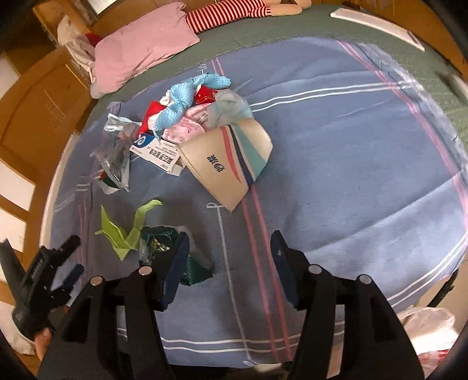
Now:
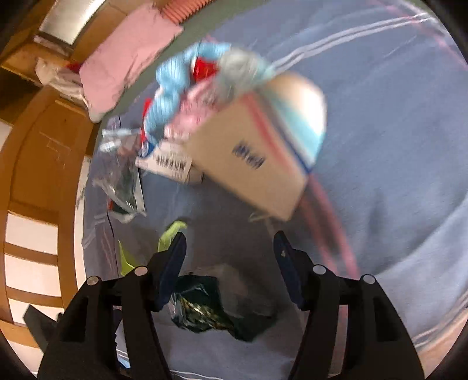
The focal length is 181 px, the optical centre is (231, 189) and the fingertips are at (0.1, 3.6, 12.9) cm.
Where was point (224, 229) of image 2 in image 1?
[188, 210]
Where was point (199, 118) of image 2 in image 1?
[190, 130]
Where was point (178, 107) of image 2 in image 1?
[179, 119]
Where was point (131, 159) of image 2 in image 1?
[126, 144]
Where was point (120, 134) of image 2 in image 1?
[122, 120]
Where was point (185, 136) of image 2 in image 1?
[177, 140]
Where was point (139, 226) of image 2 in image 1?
[119, 199]
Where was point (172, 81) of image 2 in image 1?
[180, 99]
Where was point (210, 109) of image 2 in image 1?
[200, 125]
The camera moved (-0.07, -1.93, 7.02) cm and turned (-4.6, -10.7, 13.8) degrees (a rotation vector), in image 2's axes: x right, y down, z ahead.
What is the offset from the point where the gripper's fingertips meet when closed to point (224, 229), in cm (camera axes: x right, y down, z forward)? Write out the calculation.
Match in image 1: (188, 210)
Lens distortion: small
Corrected for the turn = (188, 210) rotated by (4.6, 10.7, -13.8) degrees = (227, 200)
Disparity in y = 200 - 229 = -29 px
Pixels from centre = 200 - 189 = 11 px
Depth = (focal length × move down - pixels from centre × move ahead) / disparity = (181 × (-1.93) - 11 × 7.02) / (-29) = (-349.33 - 77.22) / (-29) = -426.55 / (-29) = 14.7 cm
Right of the camera = (x - centre x) × depth / focal length = (224 - 231) × 14.7 / 181 = -0.6 cm
Down from the camera = (y - centre y) × depth / focal length = (229 - 189) × 14.7 / 181 = 3.2 cm
From the fingertips = (right, down, depth) - fingertips = (-0.6, 3.2, 14.7) - (0.1, 3.6, 12.9) = (-0.7, -0.4, 1.8) cm
Would closing now pinch that exact spot? no
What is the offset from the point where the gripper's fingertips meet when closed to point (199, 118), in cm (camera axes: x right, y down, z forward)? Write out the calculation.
Match in image 1: (190, 130)
Lens distortion: too large to triangulate
Depth by eye ≈ 16.5 cm
Right of the camera ≈ -3.2 cm
Down from the camera ≈ -7.0 cm
From the fingertips = (right, down, depth) - fingertips = (-3.2, -7.0, 16.5) - (0.1, 3.6, 12.9) = (-3.3, -10.6, 3.6) cm
Would closing now pinch that exact spot? no
